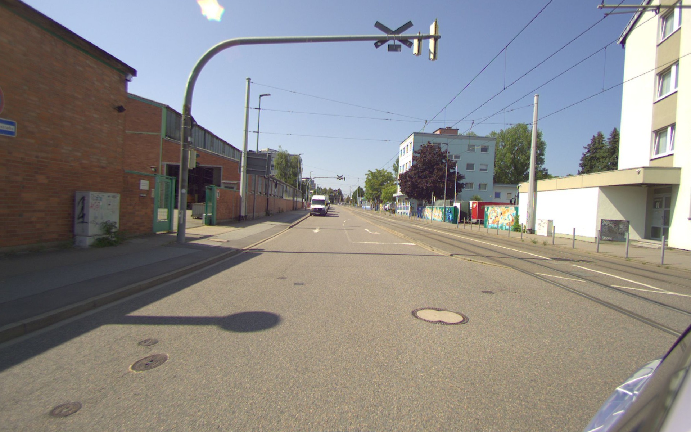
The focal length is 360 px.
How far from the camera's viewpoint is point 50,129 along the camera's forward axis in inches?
329

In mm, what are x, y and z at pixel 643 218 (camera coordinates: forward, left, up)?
(17884, -15163, -328)

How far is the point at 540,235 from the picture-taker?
21.5m

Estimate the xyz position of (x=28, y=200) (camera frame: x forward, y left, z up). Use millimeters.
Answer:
(7907, 6910, 242)

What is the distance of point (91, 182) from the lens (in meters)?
9.65

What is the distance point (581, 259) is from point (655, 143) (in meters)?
11.0

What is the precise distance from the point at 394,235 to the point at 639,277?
39.7 feet

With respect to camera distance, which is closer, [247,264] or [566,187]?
[247,264]

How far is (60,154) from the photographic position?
8.65 meters

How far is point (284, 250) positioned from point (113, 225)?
4942mm

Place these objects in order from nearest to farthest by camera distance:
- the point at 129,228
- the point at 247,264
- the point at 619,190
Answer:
the point at 247,264
the point at 129,228
the point at 619,190

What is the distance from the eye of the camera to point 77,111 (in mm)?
9052

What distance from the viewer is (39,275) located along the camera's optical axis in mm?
5995

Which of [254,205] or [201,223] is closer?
[201,223]

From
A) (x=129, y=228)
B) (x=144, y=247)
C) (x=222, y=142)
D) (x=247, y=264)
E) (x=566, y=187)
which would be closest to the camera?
(x=247, y=264)

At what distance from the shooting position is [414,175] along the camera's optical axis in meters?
63.6

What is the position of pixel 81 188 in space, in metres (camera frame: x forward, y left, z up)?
(9.38, 6.81, 0.59)

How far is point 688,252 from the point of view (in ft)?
45.9

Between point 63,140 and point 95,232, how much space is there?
2293 millimetres

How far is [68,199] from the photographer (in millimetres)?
8964

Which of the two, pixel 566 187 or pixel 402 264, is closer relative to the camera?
pixel 402 264

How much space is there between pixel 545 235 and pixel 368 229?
1090 centimetres

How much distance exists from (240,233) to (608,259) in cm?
1431
